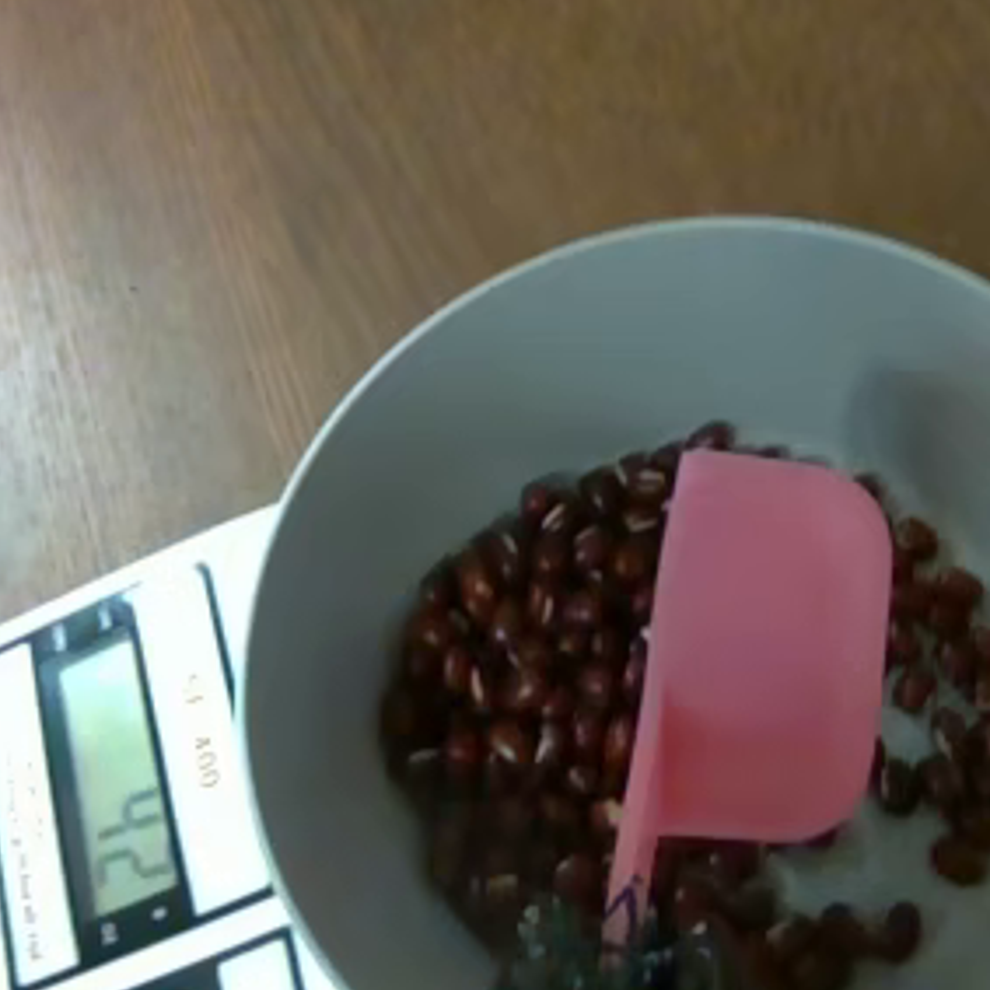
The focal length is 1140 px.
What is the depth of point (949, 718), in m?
0.17
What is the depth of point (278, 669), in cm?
14.8
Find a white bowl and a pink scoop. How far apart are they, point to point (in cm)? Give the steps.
White bowl: at (785, 327), depth ≈ 17.2 cm
Pink scoop: at (764, 676), depth ≈ 11.1 cm
Difference across the image ≈ 4.7 cm
Depth difference = 17.2 - 11.1 = 6.1 cm
Straight-line distance = √(difference across the image² + depth difference²) = √(4.7² + 6.1²) = 7.7 cm
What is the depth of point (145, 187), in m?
0.29
